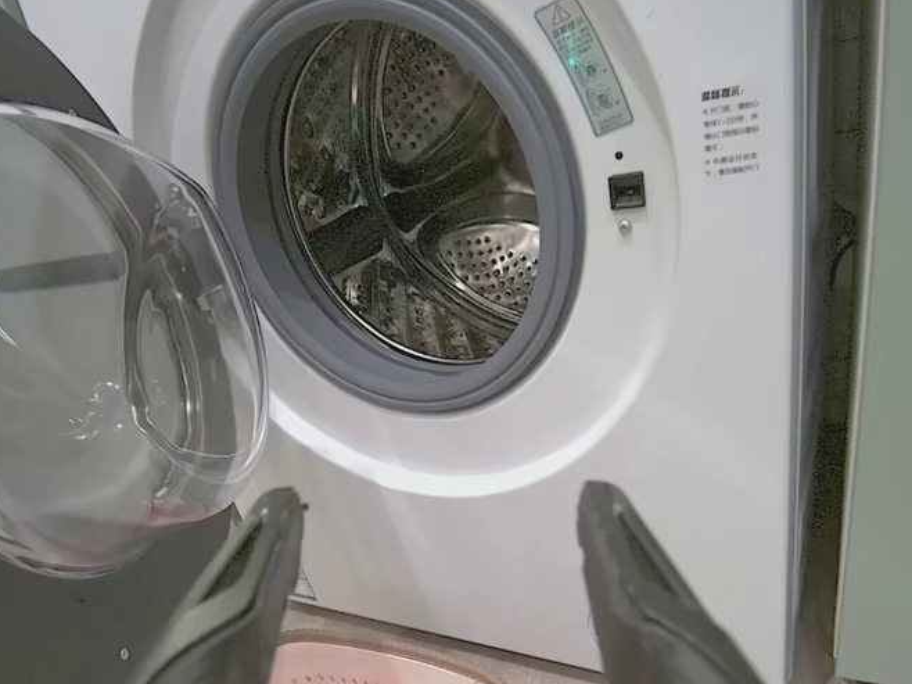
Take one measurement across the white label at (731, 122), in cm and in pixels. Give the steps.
Physical span ≈ 5.0 cm
Opposite edges: (729, 85), (734, 178)
Span in the image = √((734 - 729)² + (178 - 85)²) = 93 px
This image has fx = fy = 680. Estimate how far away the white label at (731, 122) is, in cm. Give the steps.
Distance from the camera = focal length × physical span / span in the image = 680 × 5.0 / 93 = 36.6 cm
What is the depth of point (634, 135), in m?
0.418
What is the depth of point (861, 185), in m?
0.387
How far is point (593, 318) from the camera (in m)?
0.498
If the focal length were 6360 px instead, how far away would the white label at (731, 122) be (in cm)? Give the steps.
Distance from the camera = focal length × physical span / span in the image = 6360 × 5.0 / 93 = 341.9 cm
